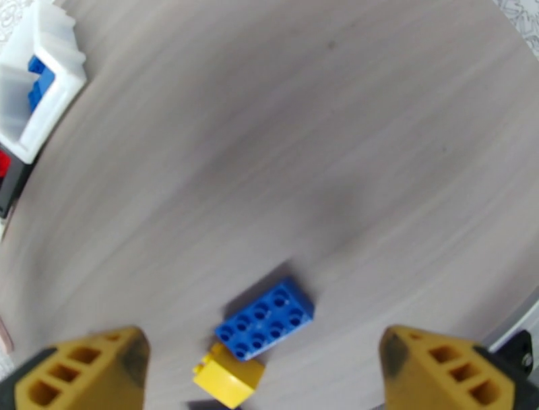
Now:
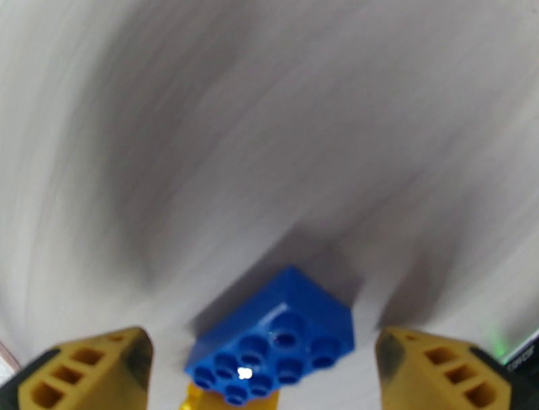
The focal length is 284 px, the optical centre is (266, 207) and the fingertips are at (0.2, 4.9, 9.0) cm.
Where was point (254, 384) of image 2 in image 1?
[255, 337]
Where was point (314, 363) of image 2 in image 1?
[290, 321]
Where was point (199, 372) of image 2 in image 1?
[224, 328]
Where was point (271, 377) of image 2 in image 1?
[265, 334]
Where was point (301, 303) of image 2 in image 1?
[289, 289]
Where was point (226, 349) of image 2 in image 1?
[246, 311]
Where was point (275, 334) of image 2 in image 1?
[274, 299]
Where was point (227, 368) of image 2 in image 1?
[244, 322]
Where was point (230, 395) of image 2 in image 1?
[238, 349]
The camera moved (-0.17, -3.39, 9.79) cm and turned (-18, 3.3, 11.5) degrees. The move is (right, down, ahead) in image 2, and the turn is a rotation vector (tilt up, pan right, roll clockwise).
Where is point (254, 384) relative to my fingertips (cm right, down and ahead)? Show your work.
Match in image 1: (255, 337)
Lens distortion: small
With the camera's turn undone = (255, 337) rotated by (18, -3.3, -11.5) degrees = (256, 242)
Parallax in y = 242 − 384 = -142 px
Pixels from centre = 242 − 207 = 35 px
Depth = (focal length × move down − pixels from centre × move ahead) / parallax = (284 × (-3.39) − 35 × 9.79) / (-142) = (-962.76 − 342.65) / (-142) = -1305.41 / (-142) = 9.2 cm
Right of the camera ≈ -0.5 cm
Down from the camera ≈ 6.8 cm
Offset = (right, down, depth) − fingertips = (-0.5, 6.8, 9.2) − (0.2, 4.9, 9.0) = (-0.7, 1.9, 0.2) cm
Would the fingertips close on that exact spot? maybe
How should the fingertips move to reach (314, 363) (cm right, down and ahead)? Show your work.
Match in image 1: (290, 321)
Lens distortion: small
With the camera's turn undone = (290, 321) rotated by (18, -3.3, -11.5) degrees = (285, 222)
Parallax in y = 222 − 363 = -141 px
Pixels from centre = 222 − 207 = 15 px
Depth = (focal length × move down − pixels from centre × move ahead) / parallax = (284 × (-3.39) − 15 × 9.79) / (-141) = (-962.76 − 146.85) / (-141) = -1109.61 / (-141) = 7.9 cm
Right of the camera ≈ 1.5 cm
Down from the camera ≈ 4.9 cm
Offset = (right, down, depth) − fingertips = (1.5, 4.9, 7.9) − (0.2, 4.9, 9.0) = (1.3, 0.0, -1.1) cm
Would the fingertips close on that exact spot? yes
